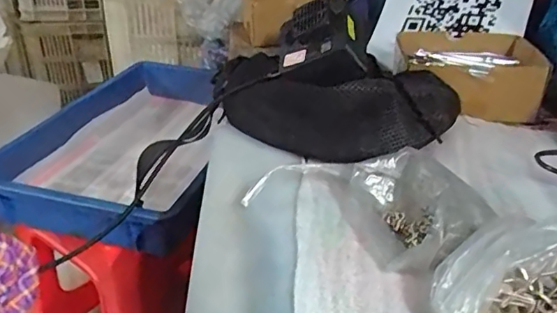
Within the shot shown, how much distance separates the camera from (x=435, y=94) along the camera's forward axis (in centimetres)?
52.2

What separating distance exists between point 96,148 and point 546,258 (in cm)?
67.1

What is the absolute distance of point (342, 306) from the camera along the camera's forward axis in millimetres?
354

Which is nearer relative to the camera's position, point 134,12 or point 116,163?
point 116,163

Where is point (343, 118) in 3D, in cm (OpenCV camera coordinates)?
(6.4, -3.7, 50.1)

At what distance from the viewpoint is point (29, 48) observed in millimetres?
1793

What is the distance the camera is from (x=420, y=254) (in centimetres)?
37.5

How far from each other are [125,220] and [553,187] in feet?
1.48

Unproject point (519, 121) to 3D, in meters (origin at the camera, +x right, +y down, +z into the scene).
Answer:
(0.281, -0.041, 0.591)

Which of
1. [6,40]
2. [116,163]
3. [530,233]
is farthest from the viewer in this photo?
[6,40]

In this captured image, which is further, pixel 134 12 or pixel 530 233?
pixel 134 12

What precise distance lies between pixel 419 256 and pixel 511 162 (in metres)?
0.19

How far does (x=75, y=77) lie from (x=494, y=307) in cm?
177.5

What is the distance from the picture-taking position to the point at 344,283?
373mm

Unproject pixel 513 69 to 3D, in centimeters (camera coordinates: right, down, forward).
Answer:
(26.6, -9.9, 57.3)

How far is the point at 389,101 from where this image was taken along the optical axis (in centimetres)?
49.9

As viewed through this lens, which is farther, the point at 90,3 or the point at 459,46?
the point at 90,3

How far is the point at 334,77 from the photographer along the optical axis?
1.636ft

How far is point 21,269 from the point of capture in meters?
0.34

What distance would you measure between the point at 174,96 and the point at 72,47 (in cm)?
101.9

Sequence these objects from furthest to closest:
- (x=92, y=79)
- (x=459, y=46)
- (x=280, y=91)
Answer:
(x=92, y=79), (x=459, y=46), (x=280, y=91)

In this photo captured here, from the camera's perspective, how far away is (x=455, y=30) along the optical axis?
0.70 m

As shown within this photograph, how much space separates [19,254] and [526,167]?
43.6 centimetres
